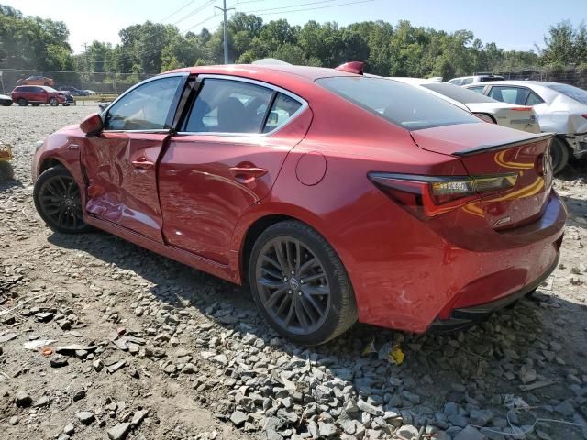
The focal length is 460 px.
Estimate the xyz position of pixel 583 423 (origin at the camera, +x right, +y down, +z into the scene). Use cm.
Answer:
(135, 94, 215)

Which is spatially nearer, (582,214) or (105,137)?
(105,137)

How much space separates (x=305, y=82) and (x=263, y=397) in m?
1.80

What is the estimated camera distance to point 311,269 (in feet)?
8.46

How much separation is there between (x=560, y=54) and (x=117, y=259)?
42094 millimetres

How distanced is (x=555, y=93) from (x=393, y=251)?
24.6 ft

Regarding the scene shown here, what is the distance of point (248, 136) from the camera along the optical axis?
113 inches

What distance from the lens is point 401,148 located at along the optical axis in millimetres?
2262

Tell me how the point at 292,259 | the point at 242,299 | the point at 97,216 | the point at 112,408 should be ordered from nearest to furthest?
the point at 112,408 < the point at 292,259 < the point at 242,299 < the point at 97,216

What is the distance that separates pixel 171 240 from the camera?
3.41m

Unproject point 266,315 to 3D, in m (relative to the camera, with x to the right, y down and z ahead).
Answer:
(-0.17, 0.59, 2.87)

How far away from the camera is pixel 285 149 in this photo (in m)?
2.56

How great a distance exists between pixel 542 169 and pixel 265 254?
1.64m

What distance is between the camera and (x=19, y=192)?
6238mm

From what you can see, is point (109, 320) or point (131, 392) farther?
point (109, 320)

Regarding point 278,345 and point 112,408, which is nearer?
point 112,408

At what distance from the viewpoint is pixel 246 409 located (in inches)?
89.4

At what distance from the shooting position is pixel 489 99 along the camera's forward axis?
749 cm

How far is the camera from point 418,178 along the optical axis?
6.89ft

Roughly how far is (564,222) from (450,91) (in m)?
5.41

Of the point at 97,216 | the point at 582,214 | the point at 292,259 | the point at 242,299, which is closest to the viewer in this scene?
the point at 292,259

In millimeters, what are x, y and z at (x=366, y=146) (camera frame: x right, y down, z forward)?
(371, -376, 2359)

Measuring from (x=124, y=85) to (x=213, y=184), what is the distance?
56.7 metres
